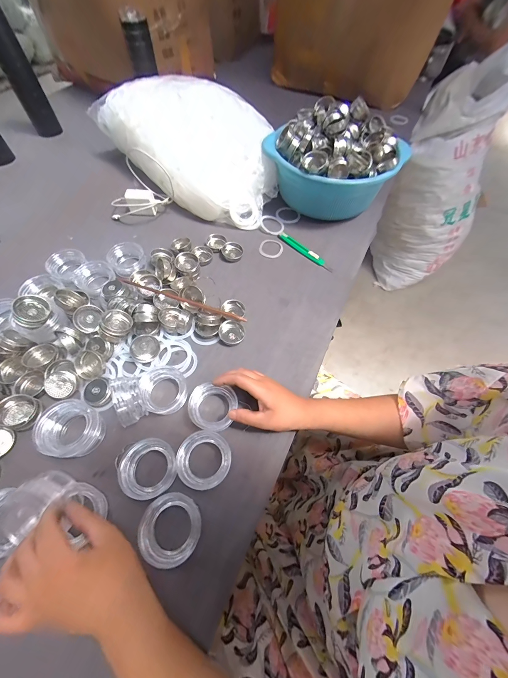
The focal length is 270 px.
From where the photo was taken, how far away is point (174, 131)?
585 millimetres

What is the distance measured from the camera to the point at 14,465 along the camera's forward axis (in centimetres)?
35.7

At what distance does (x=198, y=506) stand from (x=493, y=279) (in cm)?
189.7

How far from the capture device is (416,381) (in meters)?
0.365

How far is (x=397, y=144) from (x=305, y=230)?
25.1 centimetres

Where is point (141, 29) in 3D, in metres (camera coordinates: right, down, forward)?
(-0.298, -0.820, 0.706)

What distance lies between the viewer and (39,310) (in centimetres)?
42.2

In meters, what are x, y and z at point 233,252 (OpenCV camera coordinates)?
(-0.043, -0.185, 0.569)

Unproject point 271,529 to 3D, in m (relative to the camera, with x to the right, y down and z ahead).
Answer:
(0.030, 0.336, 0.469)

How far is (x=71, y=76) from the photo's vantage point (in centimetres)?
94.2

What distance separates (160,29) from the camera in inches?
30.42

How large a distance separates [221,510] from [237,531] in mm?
30

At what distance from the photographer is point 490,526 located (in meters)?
0.192

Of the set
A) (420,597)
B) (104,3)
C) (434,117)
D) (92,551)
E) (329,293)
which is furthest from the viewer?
(434,117)

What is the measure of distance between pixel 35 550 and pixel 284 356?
0.361 m

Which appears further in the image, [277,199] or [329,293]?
[277,199]

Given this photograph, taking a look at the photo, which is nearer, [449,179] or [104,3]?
[104,3]

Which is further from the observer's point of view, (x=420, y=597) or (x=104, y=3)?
(x=104, y=3)

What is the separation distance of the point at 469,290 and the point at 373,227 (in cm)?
124.7

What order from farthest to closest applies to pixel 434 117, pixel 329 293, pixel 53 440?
pixel 434 117
pixel 329 293
pixel 53 440

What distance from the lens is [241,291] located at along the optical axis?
1.668ft

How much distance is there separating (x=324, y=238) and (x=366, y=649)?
2.035 ft

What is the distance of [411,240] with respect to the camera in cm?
127.0
